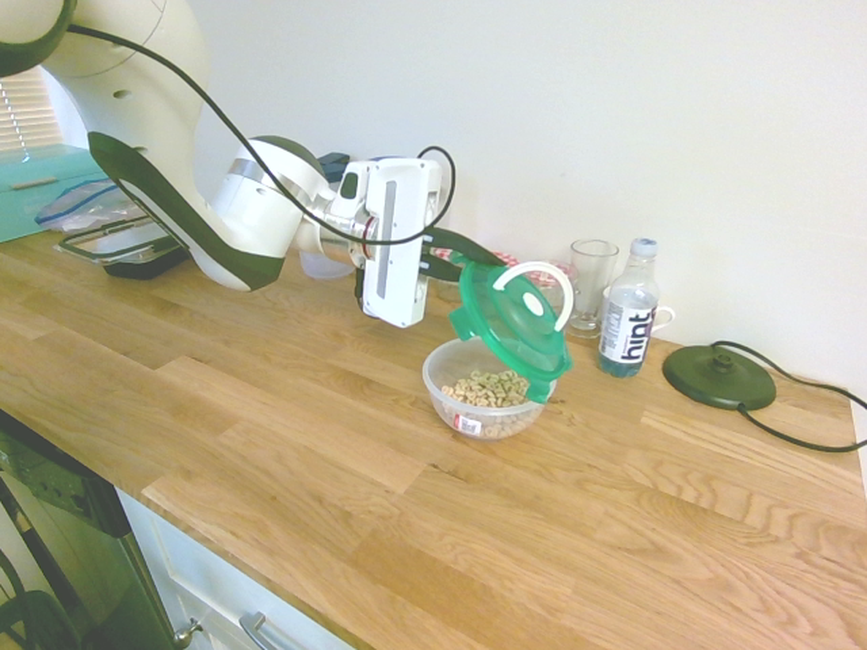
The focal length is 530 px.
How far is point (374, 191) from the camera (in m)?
0.62
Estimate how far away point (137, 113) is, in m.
0.40
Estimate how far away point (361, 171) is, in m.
0.61
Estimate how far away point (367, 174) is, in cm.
61.4
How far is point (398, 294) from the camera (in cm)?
64.7
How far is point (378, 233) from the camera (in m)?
0.64
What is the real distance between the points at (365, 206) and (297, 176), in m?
0.08
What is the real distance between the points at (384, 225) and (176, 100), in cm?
26.9
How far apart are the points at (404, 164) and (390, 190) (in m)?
0.04
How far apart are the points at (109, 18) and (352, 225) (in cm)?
31.9
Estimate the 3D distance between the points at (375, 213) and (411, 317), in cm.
13.3
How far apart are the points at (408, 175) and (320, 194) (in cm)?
12.2
